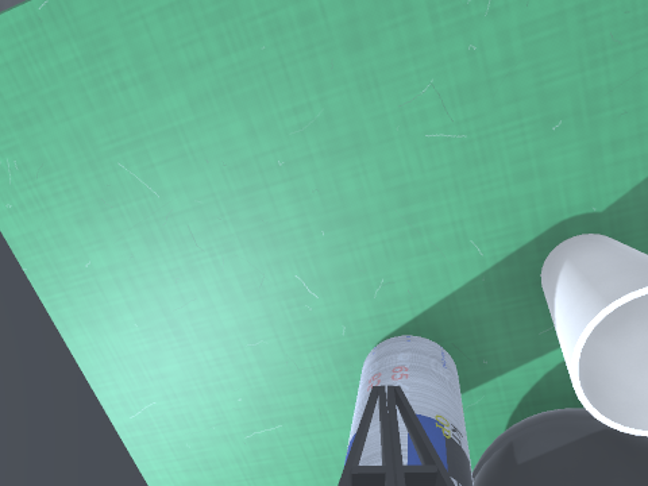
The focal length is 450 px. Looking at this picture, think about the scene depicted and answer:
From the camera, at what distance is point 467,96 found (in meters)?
0.25

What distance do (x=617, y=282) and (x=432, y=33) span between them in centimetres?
15.7

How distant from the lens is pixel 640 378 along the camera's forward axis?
214 millimetres

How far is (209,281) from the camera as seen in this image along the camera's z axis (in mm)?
318

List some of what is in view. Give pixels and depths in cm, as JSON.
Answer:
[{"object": "bowl", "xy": [582, 455], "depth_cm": 30.3}, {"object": "can", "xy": [428, 398], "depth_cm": 23.9}]

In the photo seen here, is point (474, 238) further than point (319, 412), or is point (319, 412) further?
point (319, 412)

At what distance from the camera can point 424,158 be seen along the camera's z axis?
0.859 ft

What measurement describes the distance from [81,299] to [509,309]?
0.30 metres

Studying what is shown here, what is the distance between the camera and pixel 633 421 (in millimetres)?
194

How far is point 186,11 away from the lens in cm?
26.1

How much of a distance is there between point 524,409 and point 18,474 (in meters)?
0.59

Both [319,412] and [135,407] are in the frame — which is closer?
[319,412]

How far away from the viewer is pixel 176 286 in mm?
324

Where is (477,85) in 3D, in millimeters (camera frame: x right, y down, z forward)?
(85, -87, 243)

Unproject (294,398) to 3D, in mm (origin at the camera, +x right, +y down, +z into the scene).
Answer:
(-21, 116, 338)

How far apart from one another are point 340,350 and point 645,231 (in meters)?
0.21

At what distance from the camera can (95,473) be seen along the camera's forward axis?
0.66 meters
